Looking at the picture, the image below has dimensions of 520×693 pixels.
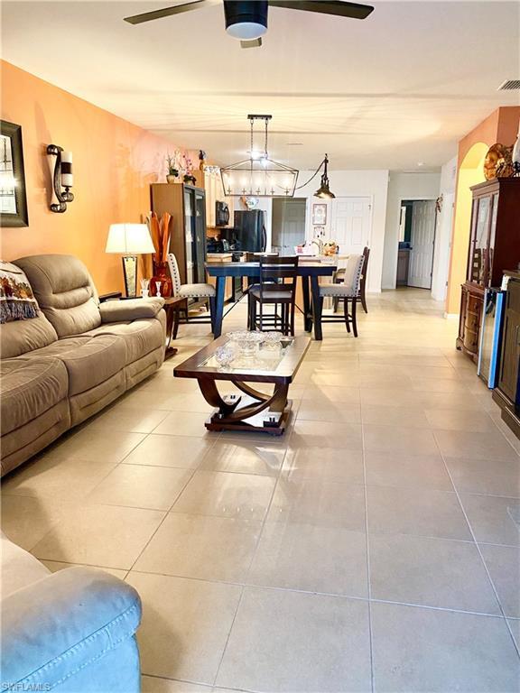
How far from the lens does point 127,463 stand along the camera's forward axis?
8.83ft

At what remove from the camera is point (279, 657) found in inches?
57.3

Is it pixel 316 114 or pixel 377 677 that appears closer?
pixel 377 677

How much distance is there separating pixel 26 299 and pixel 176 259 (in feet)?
11.1

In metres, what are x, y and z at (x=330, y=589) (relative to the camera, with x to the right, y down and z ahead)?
(0.25, 0.86, 1.74)

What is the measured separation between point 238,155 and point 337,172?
2.69 metres

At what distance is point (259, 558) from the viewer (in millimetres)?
1901

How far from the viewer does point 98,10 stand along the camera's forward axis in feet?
9.22

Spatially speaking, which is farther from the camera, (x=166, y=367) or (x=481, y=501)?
(x=166, y=367)

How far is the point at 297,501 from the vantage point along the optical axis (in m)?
2.32

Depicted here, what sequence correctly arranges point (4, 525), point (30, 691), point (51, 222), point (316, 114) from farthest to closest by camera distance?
point (316, 114) → point (51, 222) → point (4, 525) → point (30, 691)

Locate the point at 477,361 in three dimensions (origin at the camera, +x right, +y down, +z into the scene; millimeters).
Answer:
(2026, 139, 4562)

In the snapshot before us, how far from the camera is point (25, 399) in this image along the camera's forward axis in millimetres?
2457

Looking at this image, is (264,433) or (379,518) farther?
(264,433)

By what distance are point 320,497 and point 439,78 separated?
3524 mm

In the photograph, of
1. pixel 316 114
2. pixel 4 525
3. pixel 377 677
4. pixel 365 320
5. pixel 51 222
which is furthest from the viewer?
pixel 365 320

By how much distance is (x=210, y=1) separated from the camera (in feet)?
7.33

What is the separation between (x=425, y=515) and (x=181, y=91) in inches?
159

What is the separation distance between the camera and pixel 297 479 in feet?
8.27

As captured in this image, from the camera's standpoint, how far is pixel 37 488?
7.89ft

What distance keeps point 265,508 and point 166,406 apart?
1.55 metres

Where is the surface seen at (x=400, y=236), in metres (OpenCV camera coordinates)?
(3.53, -2.76, 12.28)

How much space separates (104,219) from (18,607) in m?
4.73
